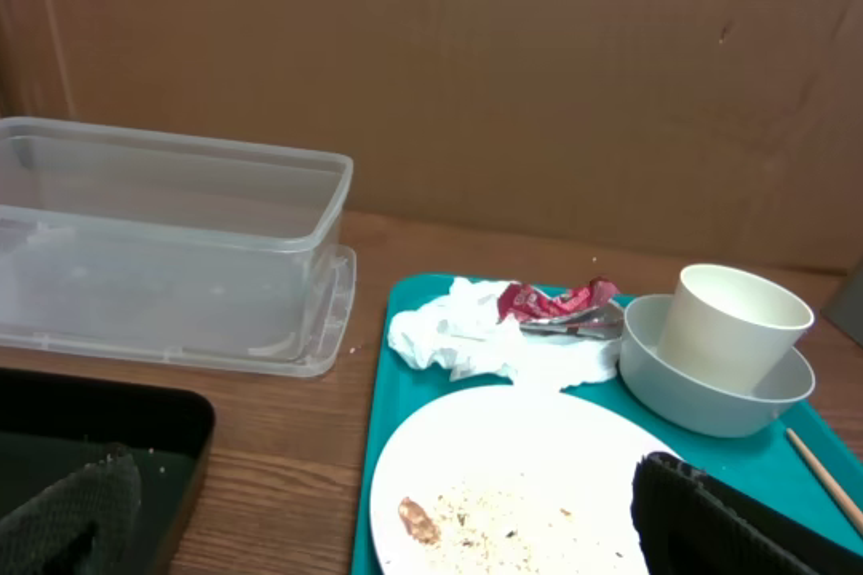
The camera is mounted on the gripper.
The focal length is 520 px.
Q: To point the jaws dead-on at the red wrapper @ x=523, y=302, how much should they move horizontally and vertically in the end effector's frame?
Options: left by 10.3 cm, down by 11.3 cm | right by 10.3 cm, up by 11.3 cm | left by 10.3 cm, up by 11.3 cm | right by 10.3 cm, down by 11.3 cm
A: right by 10.3 cm, down by 11.3 cm
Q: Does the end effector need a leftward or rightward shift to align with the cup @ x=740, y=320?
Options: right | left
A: right
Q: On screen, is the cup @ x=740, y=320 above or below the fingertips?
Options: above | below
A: above
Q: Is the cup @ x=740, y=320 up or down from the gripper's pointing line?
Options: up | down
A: down
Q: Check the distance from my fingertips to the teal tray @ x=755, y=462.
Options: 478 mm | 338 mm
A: 338 mm
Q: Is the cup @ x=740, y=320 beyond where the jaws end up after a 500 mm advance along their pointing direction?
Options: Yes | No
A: No
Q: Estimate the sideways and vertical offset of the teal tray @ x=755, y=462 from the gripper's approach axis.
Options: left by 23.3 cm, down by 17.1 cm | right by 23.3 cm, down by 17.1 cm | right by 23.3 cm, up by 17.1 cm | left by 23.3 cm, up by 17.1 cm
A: right by 23.3 cm, down by 17.1 cm
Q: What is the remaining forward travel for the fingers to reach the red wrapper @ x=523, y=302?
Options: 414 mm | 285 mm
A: 285 mm
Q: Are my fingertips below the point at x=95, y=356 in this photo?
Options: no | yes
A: yes
